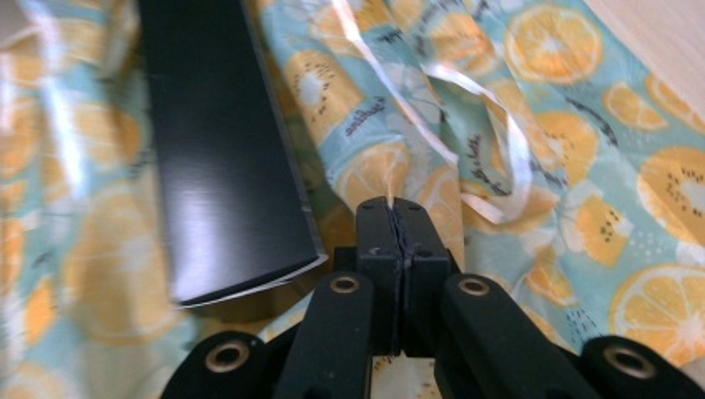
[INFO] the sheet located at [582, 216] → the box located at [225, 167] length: 159 mm.
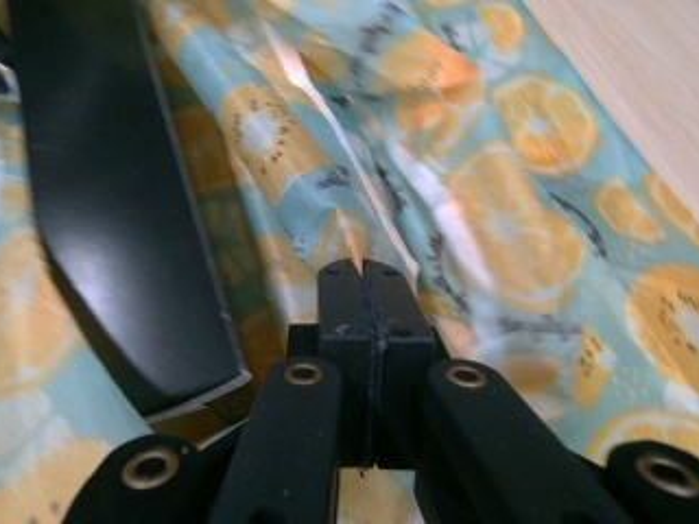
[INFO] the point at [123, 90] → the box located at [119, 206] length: 49 mm.
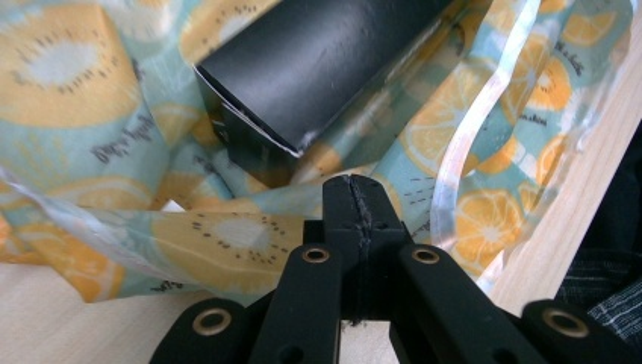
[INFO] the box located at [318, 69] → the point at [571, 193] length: 163 mm.
